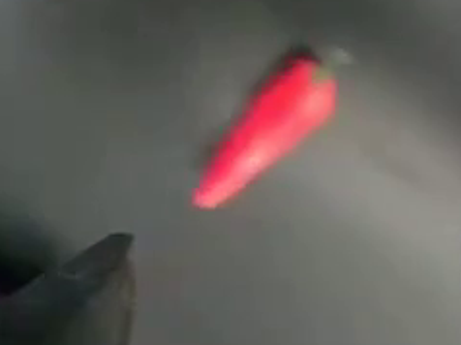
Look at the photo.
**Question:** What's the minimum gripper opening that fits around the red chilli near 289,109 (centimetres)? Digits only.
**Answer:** 1.6

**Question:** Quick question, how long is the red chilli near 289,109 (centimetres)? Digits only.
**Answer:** 5.5

